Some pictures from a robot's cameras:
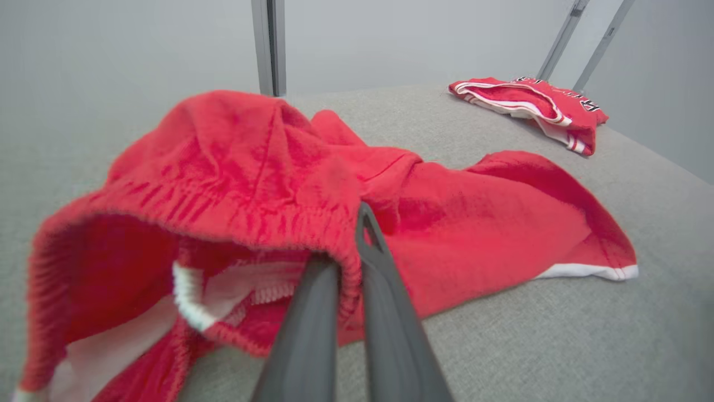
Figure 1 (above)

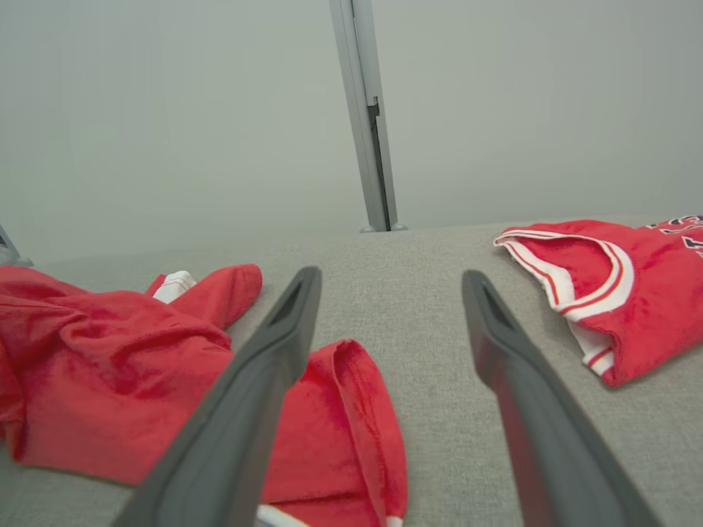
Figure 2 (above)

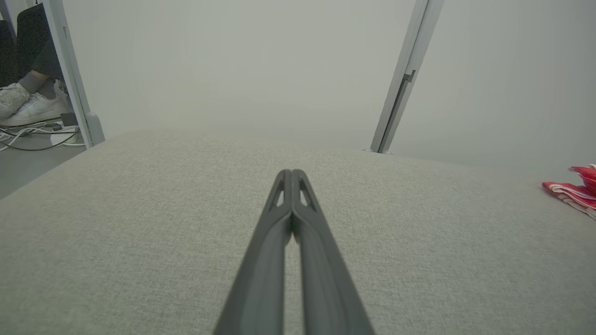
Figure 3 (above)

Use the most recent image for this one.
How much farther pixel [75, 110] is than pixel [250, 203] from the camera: 49.2 cm.
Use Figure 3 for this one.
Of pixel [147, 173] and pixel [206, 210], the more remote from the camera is pixel [147, 173].
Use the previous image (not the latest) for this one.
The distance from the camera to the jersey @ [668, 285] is 23.1 cm.
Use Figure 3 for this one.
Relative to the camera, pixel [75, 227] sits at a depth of 22.4 cm.
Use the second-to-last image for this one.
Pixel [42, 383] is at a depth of 24.7 cm.
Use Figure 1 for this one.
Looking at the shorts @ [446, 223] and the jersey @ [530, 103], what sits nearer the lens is the shorts.
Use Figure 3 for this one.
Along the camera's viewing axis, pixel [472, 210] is 32.0 cm out.
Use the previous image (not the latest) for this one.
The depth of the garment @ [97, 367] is 24.1 cm.
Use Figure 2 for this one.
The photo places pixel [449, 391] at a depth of 22.4 cm.
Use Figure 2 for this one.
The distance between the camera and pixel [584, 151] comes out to 61.0 cm.
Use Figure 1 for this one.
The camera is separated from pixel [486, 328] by 15.9 cm.
